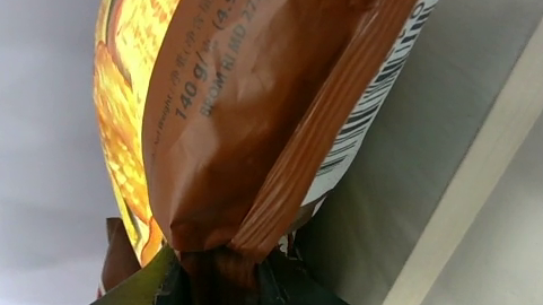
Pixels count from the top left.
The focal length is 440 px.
The left-right offset of the bag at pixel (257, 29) with respect to the end effector is 0.3 inches right.
